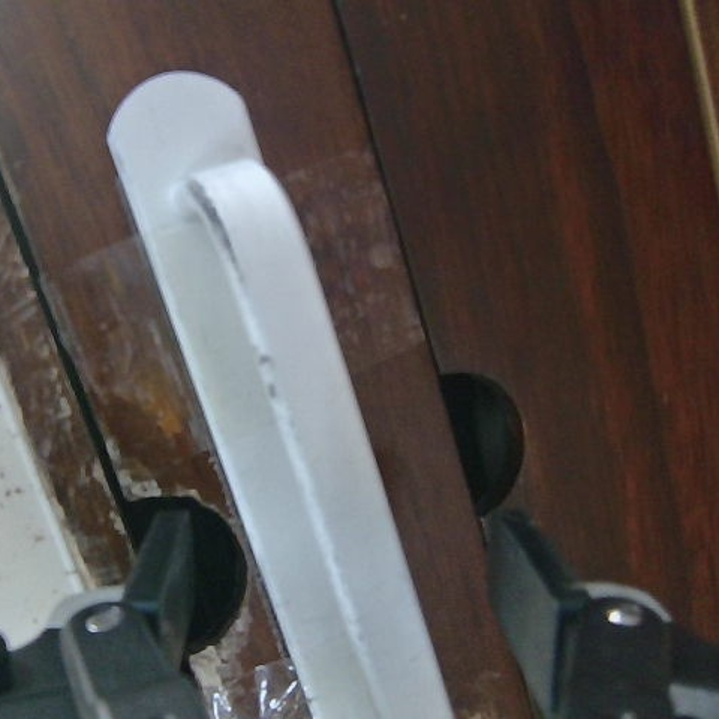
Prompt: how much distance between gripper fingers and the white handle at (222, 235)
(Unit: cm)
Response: 7.5cm

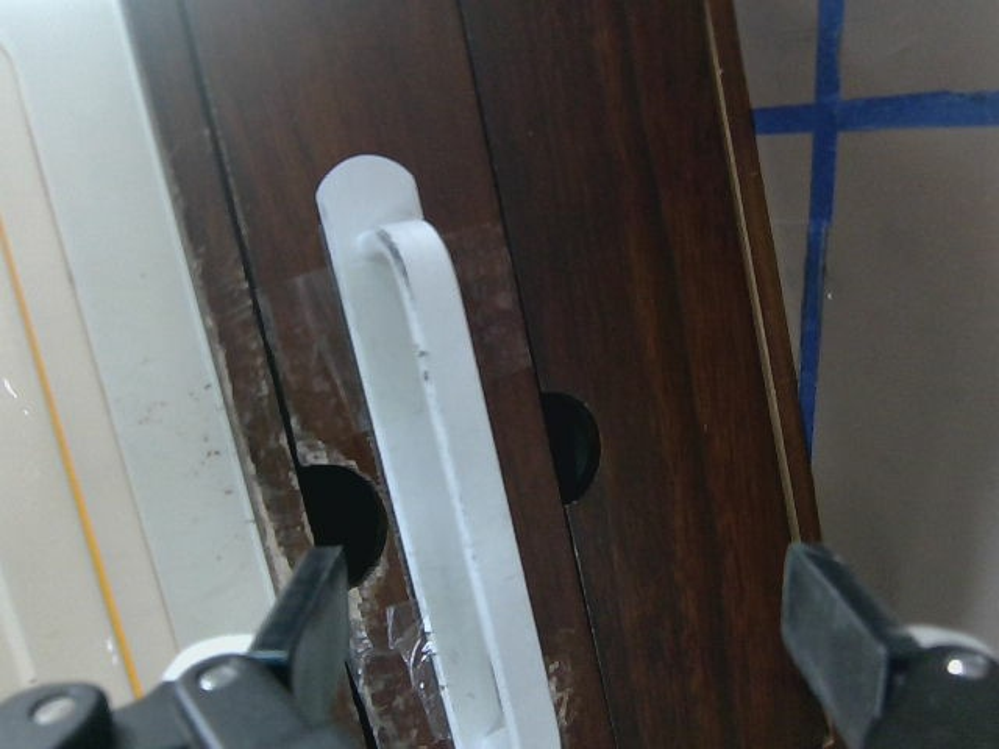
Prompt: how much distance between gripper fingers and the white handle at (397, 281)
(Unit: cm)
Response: 7.9cm

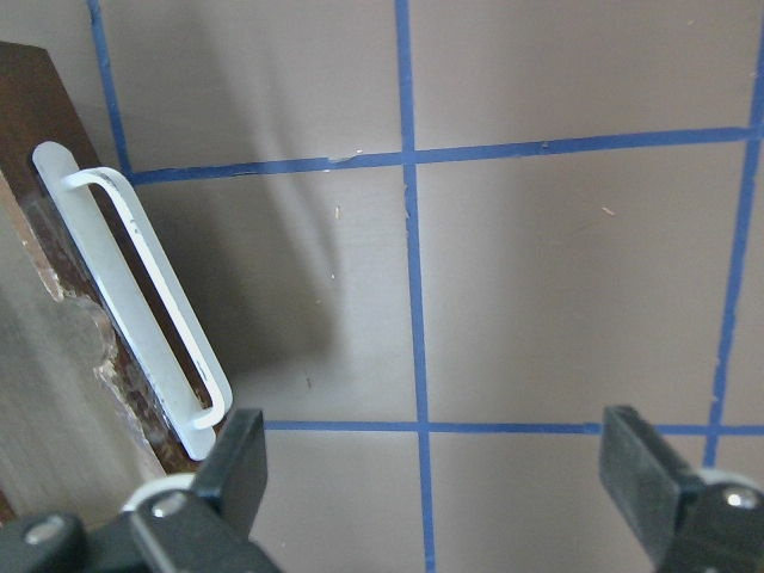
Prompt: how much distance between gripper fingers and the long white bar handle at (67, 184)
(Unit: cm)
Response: 25.2cm

